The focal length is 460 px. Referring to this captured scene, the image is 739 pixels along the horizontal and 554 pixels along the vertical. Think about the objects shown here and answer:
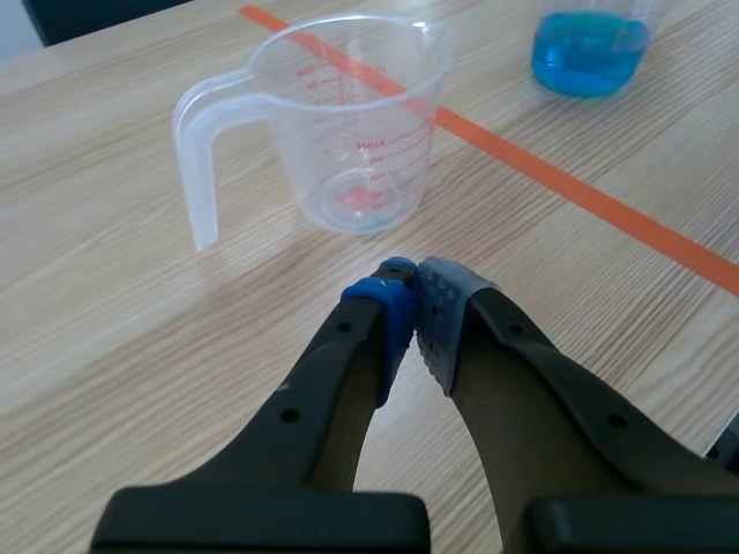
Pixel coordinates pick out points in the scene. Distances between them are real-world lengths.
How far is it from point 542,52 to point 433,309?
0.28 metres

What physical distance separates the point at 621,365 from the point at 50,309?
0.28 m

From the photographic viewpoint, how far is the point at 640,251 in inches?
9.39

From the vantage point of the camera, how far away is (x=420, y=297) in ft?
0.45

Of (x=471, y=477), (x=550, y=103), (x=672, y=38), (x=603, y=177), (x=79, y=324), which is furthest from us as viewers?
(x=672, y=38)

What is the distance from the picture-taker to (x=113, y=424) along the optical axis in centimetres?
19.4

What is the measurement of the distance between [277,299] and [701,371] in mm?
197

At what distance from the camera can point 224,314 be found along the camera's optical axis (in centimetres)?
22.8

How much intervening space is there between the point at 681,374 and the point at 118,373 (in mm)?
252

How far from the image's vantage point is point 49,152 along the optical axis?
32.7 cm

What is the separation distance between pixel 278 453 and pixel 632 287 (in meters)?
0.21

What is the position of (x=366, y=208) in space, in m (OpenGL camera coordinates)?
(-0.003, 0.039, -0.229)

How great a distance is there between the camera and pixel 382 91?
0.825 ft

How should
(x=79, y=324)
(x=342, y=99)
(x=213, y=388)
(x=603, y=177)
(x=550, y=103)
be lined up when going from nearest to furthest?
(x=213, y=388), (x=79, y=324), (x=342, y=99), (x=603, y=177), (x=550, y=103)

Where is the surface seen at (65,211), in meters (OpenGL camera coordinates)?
(-0.195, 0.047, -0.285)

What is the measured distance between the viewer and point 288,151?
21.1cm

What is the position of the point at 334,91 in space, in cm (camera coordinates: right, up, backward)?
(-2.2, 10.7, -25.0)

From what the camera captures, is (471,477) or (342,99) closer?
(471,477)

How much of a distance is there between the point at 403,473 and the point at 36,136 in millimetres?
367

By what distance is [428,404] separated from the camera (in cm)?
19.2

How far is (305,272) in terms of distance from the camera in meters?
0.24

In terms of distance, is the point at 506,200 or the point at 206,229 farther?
the point at 506,200

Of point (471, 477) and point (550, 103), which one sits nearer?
point (471, 477)
